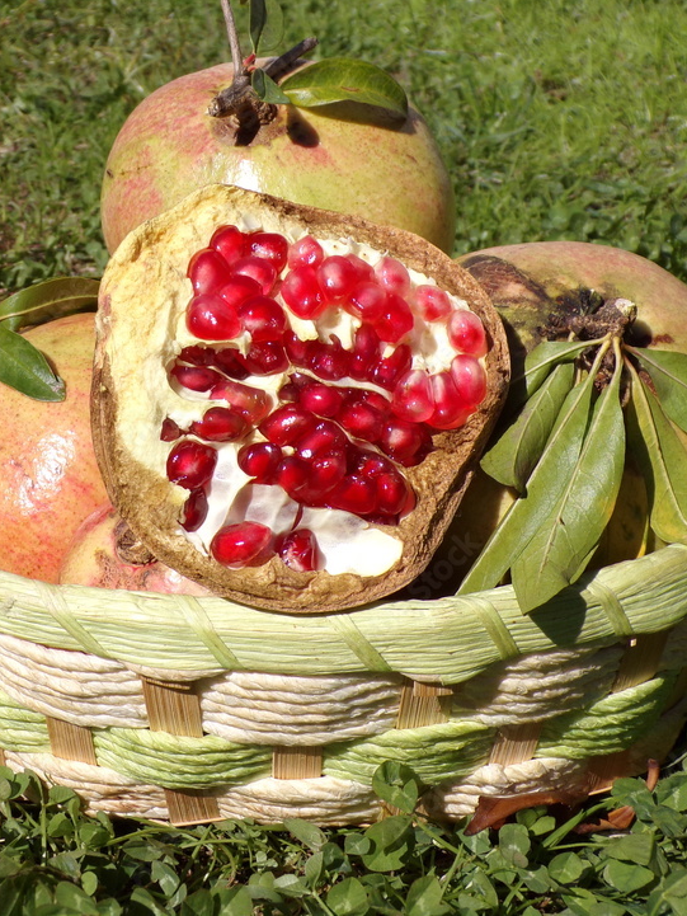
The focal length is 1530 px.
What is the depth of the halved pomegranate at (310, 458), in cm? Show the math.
Opposite edges: (297, 203), (297, 614)
Actual span: about 9.5 cm
Apparent span = 614 - 203 = 411 px
Distance = focal length * actual span / apparent span = 1530 * 9.5 / 411 = 35.4 cm
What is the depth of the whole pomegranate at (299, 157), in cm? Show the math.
Opposite edges: (101, 183), (451, 181)
Actual span: about 10.2 cm
Apparent span = sqrt((451 - 101)^2 + (183 - 181)^2) = 350 px
Distance = focal length * actual span / apparent span = 1530 * 10.2 / 350 = 44.6 cm
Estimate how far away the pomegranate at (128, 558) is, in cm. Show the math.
Opposite edges: (60, 576), (209, 592)
Actual span: about 3.7 cm
Apparent span = sqrt((209 - 60)^2 + (592 - 576)^2) = 150 px
Distance = focal length * actual span / apparent span = 1530 * 3.7 / 150 = 37.7 cm
